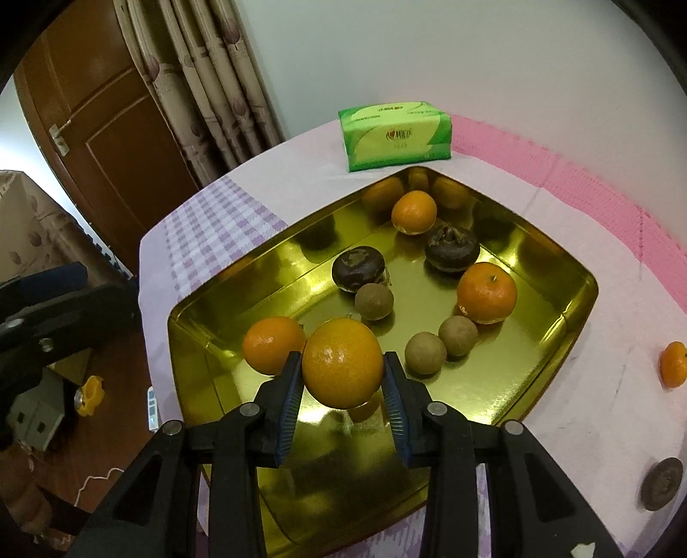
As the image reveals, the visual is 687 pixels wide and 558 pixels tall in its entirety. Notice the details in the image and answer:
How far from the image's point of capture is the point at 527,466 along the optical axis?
0.048 metres

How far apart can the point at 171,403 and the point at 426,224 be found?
25.7 centimetres

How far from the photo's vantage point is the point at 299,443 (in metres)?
0.140

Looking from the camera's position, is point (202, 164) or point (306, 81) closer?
point (306, 81)

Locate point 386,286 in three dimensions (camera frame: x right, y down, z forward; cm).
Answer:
(2.9, -0.3, 17.4)

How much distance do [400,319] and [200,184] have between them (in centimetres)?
112.4

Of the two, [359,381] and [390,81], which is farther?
[390,81]

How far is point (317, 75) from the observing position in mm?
583

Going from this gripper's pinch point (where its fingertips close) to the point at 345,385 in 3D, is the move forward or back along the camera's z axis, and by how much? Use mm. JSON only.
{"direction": "back", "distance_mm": 30}

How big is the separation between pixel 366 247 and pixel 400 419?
0.135 m

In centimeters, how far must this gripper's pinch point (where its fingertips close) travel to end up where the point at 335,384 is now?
3.0

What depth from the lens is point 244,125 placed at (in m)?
0.894

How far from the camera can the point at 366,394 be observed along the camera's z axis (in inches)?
3.99

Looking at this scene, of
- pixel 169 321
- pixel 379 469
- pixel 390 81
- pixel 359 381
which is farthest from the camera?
pixel 390 81

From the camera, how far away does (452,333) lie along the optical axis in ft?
0.460

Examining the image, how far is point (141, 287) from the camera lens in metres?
0.275

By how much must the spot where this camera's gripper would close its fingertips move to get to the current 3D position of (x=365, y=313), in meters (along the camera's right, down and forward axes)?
(0.014, -0.022, 0.041)

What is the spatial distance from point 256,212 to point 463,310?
0.248 metres

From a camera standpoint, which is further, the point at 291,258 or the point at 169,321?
the point at 291,258

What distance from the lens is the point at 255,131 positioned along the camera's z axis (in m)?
0.951

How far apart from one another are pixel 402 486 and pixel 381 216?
0.665ft

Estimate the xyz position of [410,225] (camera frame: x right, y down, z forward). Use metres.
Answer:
(0.055, -0.053, 0.202)

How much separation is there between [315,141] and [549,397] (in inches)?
18.16

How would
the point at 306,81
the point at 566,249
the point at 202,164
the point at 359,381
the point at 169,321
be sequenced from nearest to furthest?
the point at 359,381
the point at 169,321
the point at 566,249
the point at 306,81
the point at 202,164

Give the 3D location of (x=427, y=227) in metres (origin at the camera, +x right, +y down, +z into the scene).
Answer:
(0.069, -0.052, 0.202)

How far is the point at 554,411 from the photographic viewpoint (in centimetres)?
11.2

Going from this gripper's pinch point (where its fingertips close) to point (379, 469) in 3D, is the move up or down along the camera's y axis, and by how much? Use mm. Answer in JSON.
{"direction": "down", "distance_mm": 62}
